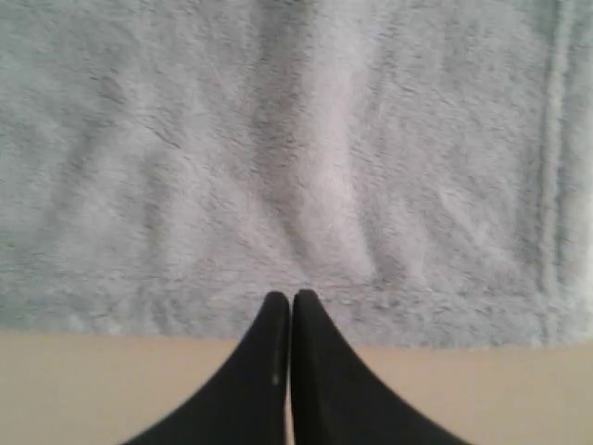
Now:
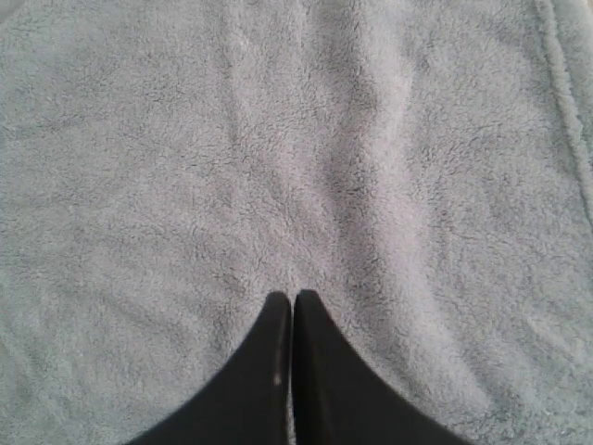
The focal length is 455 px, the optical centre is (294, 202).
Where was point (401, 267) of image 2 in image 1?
[321, 106]
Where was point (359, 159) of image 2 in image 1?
out of view
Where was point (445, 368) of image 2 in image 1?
[338, 227]
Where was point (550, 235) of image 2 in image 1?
[498, 103]
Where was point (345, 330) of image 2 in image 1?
[237, 167]
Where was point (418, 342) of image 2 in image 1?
[317, 196]
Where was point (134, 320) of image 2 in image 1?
out of view
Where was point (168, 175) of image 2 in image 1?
out of view
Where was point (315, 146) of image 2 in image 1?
out of view
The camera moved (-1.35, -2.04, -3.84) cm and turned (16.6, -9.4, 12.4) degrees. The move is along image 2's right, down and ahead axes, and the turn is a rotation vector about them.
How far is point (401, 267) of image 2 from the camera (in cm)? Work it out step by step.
In image 1: (321, 106)
Lens distortion: small
Without the rotation = (321, 106) rotated by (-16.6, 9.4, -12.4) degrees = (389, 226)
Disparity in y = 226 - 267 = -41 px
Pixels from centre = 226 - 202 = 24 px
Depth = (focal length × move down - pixels from centre × move ahead) / disparity = (455 × (-2.04) - 24 × (-3.84)) / (-41) = (-928.2 - (-92.16)) / (-41) = -836.04 / (-41) = 20.4 cm
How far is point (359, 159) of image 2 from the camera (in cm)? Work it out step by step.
In image 1: out of view, so can't triangulate
Depth ≈ 21.8 cm
